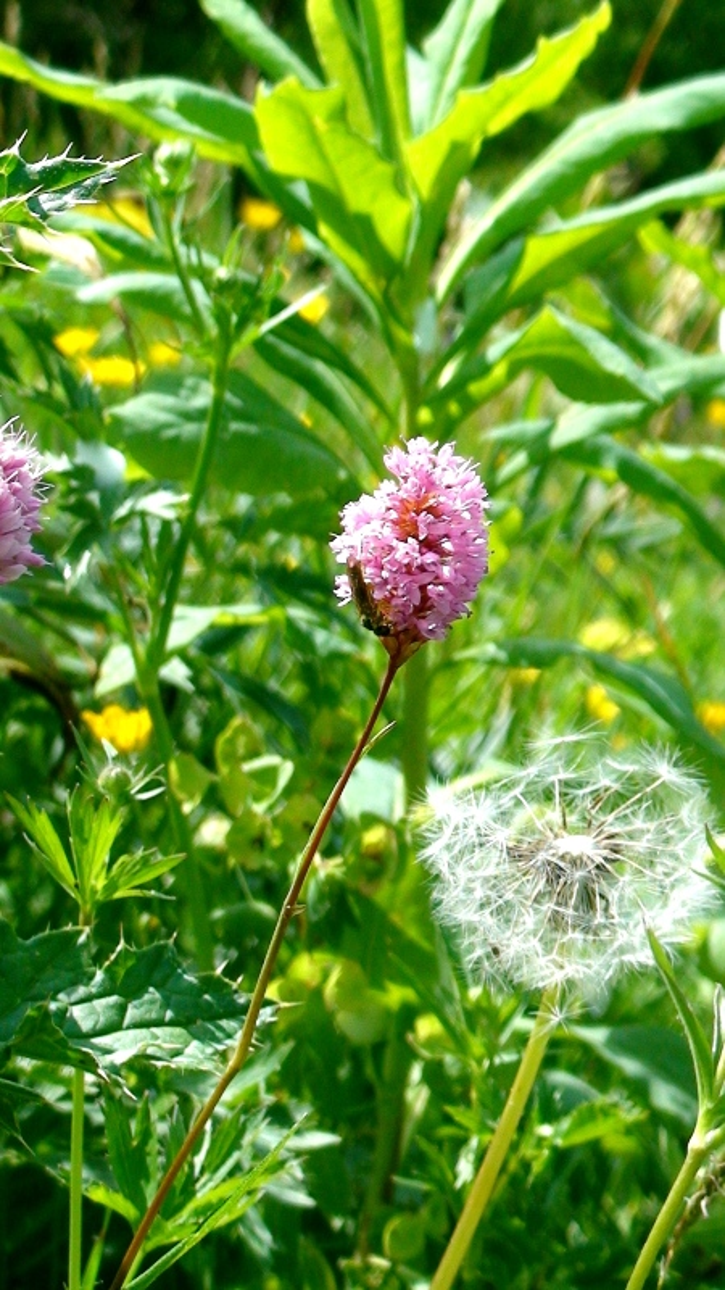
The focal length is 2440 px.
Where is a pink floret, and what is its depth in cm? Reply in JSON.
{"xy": [418, 539], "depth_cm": 37.5}
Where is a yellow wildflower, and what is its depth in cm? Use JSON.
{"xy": [616, 639], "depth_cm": 76.3}
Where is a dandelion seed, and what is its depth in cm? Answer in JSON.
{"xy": [572, 865], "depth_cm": 42.2}
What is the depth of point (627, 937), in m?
0.42
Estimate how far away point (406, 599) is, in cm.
37.4
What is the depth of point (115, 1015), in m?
0.41
